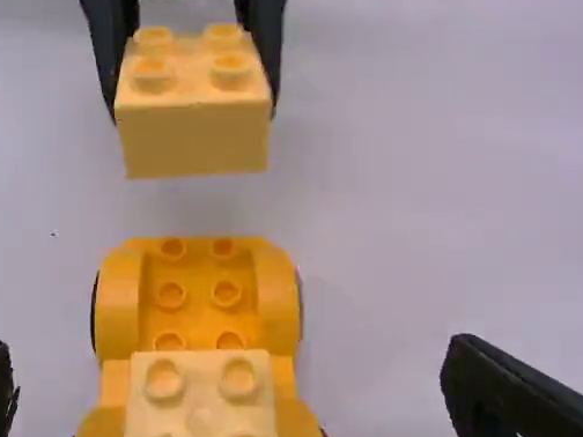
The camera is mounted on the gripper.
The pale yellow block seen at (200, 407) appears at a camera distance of 9.9 cm.
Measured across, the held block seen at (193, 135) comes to 3.3 cm.
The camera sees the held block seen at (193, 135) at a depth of 9.8 cm.
